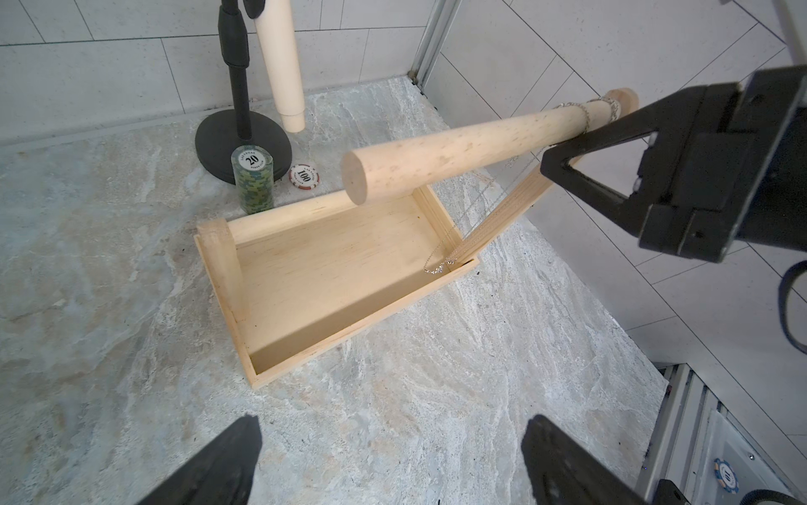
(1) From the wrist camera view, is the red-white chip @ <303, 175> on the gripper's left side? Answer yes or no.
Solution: Yes.
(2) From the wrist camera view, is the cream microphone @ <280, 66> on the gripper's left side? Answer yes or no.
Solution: Yes.
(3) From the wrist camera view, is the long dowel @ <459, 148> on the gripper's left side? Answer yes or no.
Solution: No.
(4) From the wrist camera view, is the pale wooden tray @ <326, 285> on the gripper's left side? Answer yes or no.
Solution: Yes.
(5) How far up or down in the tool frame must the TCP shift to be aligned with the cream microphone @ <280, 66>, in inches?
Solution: Shift 4.8 in up.
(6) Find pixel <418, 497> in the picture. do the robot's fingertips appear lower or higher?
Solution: The robot's fingertips are higher in the picture.
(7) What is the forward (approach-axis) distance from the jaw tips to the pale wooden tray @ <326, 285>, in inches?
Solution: Still 8.7 in.
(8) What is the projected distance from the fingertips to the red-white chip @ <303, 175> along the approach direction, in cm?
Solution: 32.5 cm ahead.
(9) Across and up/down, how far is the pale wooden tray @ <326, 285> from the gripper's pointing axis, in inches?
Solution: It's 3.0 in left and 3.2 in down.
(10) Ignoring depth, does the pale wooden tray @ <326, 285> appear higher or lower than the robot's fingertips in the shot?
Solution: The pale wooden tray @ <326, 285> is higher in the shot.
